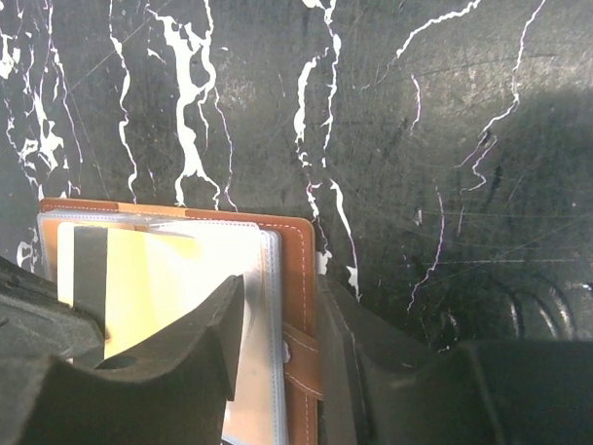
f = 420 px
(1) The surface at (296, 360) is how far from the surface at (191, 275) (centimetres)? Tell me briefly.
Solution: That's roughly 5.2 cm.
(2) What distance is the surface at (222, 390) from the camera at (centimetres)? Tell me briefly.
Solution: I'd say 10.9 cm.
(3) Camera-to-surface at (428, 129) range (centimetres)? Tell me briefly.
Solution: It's roughly 12.7 cm from the lens.
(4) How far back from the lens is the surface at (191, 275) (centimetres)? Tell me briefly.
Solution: It's about 16.3 cm away.
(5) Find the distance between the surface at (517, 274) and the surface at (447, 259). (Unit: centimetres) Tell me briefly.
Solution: 2.0 cm
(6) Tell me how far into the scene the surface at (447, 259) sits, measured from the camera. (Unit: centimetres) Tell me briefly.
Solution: It's roughly 13.2 cm from the lens.
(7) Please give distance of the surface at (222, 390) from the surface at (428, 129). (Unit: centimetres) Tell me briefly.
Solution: 9.5 cm
